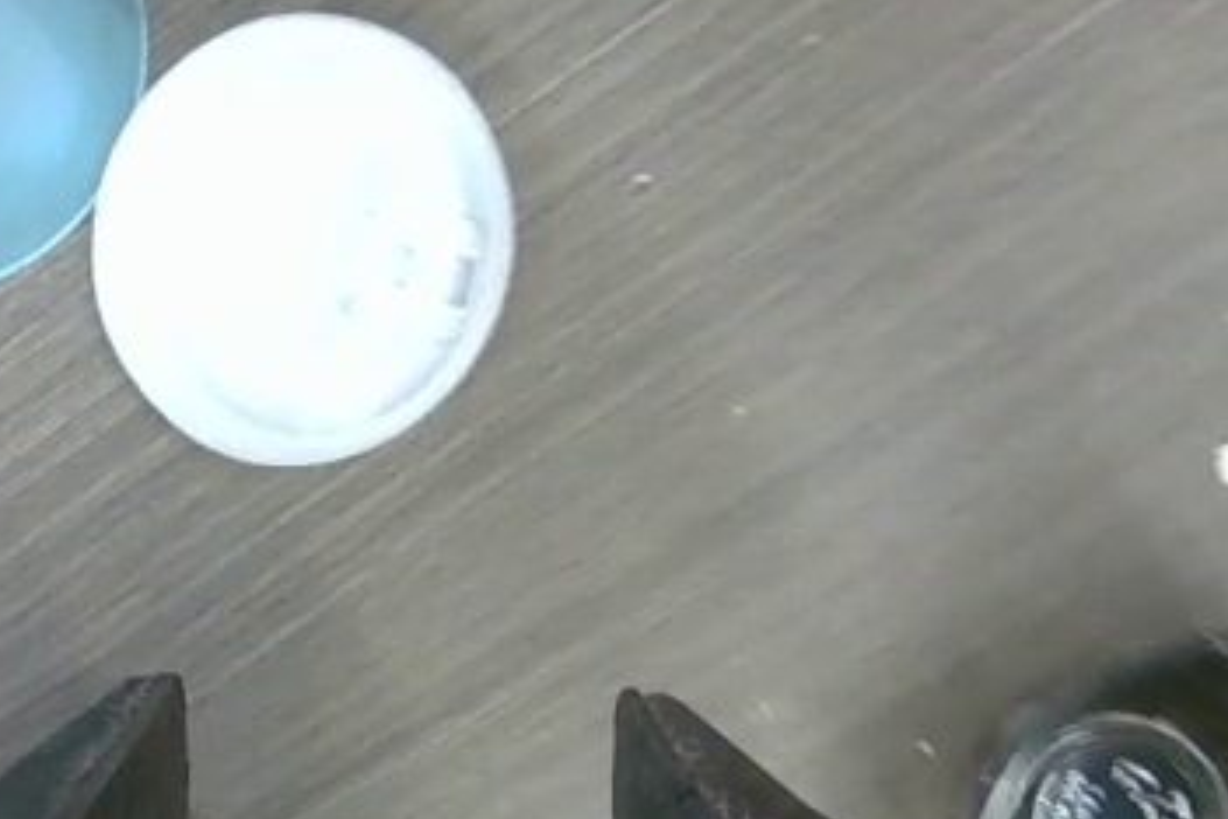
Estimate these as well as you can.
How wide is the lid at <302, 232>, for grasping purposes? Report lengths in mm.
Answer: Approx. 88 millimetres.
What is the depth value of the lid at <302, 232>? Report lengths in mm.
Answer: Approx. 318 millimetres.
